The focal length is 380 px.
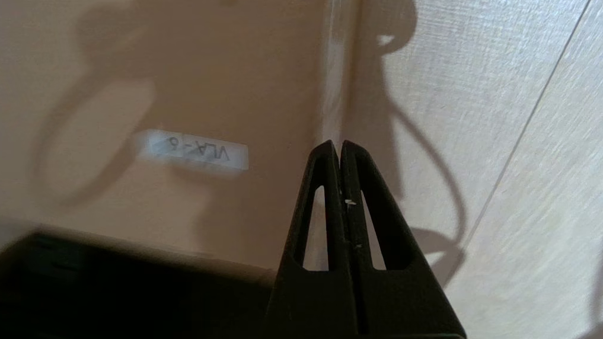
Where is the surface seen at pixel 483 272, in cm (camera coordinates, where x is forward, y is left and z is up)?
(35.3, -17.0, -9.7)

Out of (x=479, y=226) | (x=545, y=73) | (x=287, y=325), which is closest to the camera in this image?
(x=287, y=325)

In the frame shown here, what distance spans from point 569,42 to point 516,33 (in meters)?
0.03

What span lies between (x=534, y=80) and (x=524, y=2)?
0.166 feet

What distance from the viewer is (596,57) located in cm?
21.8

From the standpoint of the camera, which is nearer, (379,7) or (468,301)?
(379,7)

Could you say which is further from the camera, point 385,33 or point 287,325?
point 385,33

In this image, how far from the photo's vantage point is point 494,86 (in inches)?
9.66

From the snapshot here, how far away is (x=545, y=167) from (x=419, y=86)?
0.11 meters

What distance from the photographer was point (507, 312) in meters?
0.38

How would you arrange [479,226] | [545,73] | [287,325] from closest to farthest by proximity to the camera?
1. [287,325]
2. [545,73]
3. [479,226]

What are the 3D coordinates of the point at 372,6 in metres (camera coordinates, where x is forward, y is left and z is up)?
(0.234, -0.044, 0.101)

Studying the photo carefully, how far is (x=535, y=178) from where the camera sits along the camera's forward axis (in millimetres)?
279

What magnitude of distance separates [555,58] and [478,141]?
7.1cm

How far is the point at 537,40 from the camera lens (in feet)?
0.73

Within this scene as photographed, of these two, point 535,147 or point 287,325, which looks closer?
point 287,325

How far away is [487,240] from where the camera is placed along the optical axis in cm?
32.8

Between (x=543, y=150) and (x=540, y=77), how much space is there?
57 mm

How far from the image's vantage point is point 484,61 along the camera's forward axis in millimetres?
237

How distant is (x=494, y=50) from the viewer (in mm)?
232

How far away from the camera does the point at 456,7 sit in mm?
222

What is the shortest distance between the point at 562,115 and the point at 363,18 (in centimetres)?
14.5

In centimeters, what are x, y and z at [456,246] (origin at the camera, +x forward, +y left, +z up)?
(34.2, -13.9, -6.9)
